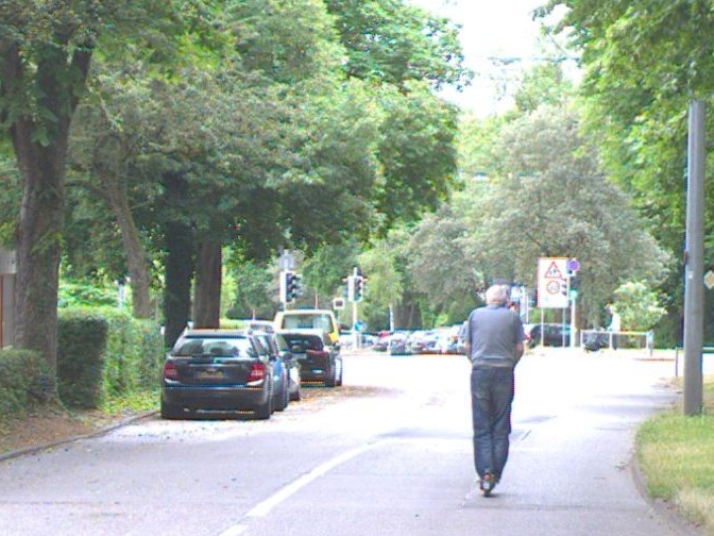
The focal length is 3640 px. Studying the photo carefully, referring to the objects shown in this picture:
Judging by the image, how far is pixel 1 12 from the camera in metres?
35.7

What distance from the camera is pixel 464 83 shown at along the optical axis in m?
78.7

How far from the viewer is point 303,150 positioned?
73638 millimetres

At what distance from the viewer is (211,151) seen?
3025 inches

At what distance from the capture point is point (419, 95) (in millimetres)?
77953

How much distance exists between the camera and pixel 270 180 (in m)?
77.9

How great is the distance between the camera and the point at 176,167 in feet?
251
